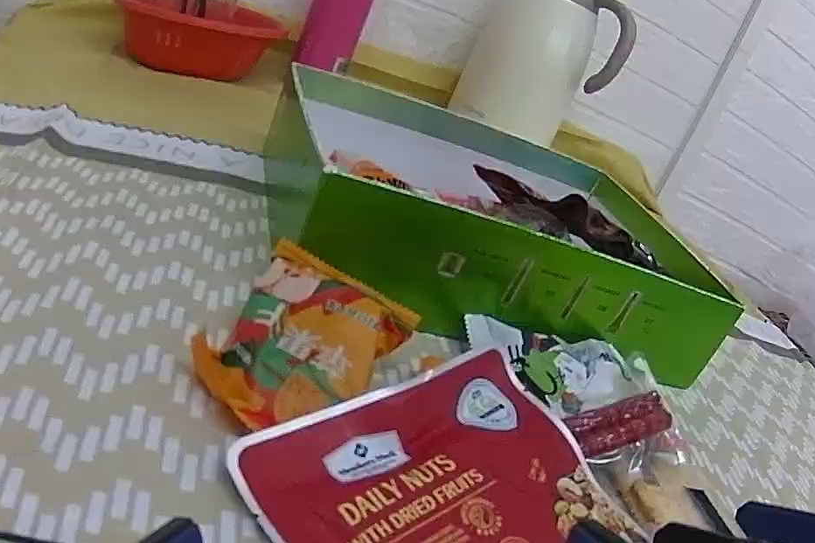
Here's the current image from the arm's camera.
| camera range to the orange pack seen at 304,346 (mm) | 253 |
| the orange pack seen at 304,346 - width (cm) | 5.8 |
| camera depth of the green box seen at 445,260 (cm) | 30.5 |
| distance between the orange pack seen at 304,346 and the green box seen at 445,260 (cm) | 9.0 |
